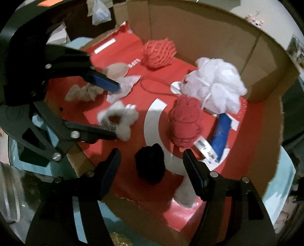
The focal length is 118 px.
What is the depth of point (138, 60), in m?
0.228
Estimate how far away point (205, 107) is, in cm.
14.4
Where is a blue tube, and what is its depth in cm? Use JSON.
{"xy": [221, 132], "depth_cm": 13.2}
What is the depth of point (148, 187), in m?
0.123
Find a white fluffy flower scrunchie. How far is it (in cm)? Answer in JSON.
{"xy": [121, 119], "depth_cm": 14.8}
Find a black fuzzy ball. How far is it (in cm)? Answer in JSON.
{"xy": [149, 162], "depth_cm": 10.9}
